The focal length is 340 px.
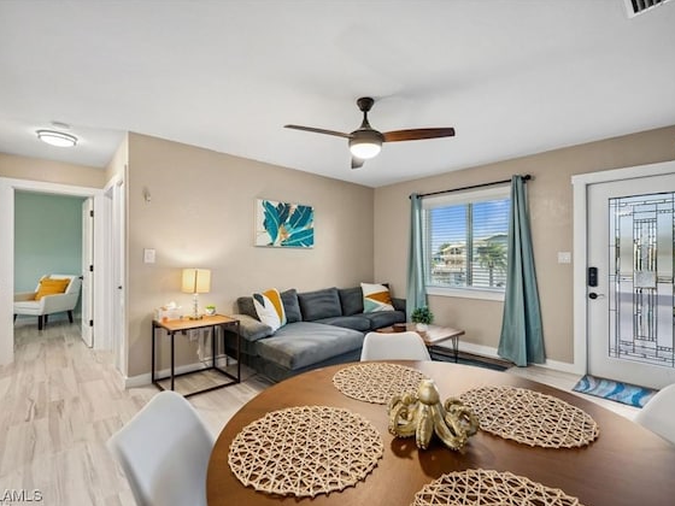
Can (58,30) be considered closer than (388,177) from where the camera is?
Yes

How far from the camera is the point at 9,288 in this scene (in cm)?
386

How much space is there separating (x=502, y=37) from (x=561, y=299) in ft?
9.56

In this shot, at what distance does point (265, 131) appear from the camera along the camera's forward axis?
126 inches

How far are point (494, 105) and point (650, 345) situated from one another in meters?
2.70

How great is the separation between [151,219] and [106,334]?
6.82ft

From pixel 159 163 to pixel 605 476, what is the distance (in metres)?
3.84

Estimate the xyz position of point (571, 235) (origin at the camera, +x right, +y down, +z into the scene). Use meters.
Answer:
(2.49, -0.19, 3.58)

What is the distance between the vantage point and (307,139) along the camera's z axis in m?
3.40

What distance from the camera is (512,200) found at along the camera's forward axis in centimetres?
393

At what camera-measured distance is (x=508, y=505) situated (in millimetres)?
760

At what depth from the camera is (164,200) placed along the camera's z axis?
345 cm

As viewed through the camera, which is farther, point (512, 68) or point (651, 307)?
point (651, 307)

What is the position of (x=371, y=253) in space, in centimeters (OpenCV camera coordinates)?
(57, 1, 562)

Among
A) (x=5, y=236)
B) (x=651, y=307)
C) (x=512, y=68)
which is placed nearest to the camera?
(x=512, y=68)

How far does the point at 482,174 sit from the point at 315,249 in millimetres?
2413

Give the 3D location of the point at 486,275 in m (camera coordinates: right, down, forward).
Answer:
(1.91, 0.29, 4.33)

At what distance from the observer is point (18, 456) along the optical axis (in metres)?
2.14

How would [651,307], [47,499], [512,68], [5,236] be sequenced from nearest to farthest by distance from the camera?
[47,499] < [512,68] < [651,307] < [5,236]

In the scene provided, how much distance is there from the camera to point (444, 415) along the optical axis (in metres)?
1.02

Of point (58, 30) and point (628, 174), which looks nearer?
point (58, 30)

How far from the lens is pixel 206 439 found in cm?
120

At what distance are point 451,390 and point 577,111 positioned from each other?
265 centimetres
